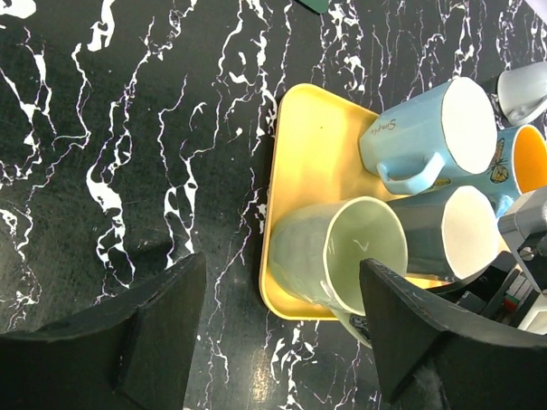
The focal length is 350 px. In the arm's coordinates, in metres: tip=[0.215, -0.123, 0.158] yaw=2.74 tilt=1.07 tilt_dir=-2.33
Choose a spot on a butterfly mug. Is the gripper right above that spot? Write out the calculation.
Butterfly mug: pixel (524, 145)
Spot straight below the gripper: (182, 259)
Gap right in the image ≈ 0.335 m
Gap up in the image ≈ 0.126 m
Image right, in the arm's axes = (cos(yaw), sin(yaw)) = (cos(2.74), sin(2.74)) = (-0.920, 0.391)
Image up, in the arm's axes = (-sin(yaw), cos(yaw)) = (-0.391, -0.920)
Move = gap right × image right + gap up × image up = 0.335 × (-0.920, 0.391) + 0.126 × (-0.391, -0.920) = (-0.357, 0.015) m
Target = tip + move = (0.215, -0.123) + (-0.357, 0.015) = (-0.142, -0.108) m
Distance to move = √((-0.357)² + 0.015²) = 0.357 m
Lined up (within 0.02 m)? 0.357 ≥ 0.02, so no
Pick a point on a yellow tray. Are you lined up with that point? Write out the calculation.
Yellow tray: pixel (317, 166)
Spot straight below the gripper: (182, 259)
Gap right in the image ≈ 0.128 m
Gap up in the image ≈ 0.091 m
Image right, in the arm's axes = (cos(yaw), sin(yaw)) = (cos(2.74), sin(2.74)) = (-0.920, 0.391)
Image up, in the arm's axes = (-sin(yaw), cos(yaw)) = (-0.391, -0.920)
Move = gap right × image right + gap up × image up = 0.128 × (-0.920, 0.391) + 0.091 × (-0.391, -0.920) = (-0.153, -0.034) m
Target = tip + move = (0.215, -0.123) + (-0.153, -0.034) = (0.062, -0.157) m
Distance to move = √((-0.153)² + (-0.034)²) = 0.157 m
Lined up (within 0.02 m)? 0.157 ≥ 0.02, so no
